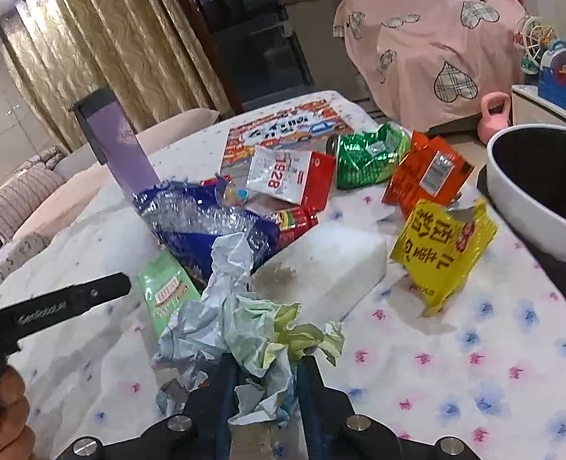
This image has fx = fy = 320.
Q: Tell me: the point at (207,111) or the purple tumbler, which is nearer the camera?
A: The purple tumbler.
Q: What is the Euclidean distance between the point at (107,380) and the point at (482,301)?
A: Just about 0.26 m.
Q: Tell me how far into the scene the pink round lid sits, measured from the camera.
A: I can't tell, because I don't see any pink round lid.
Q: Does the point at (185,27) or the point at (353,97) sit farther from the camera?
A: The point at (353,97), it's more distant.
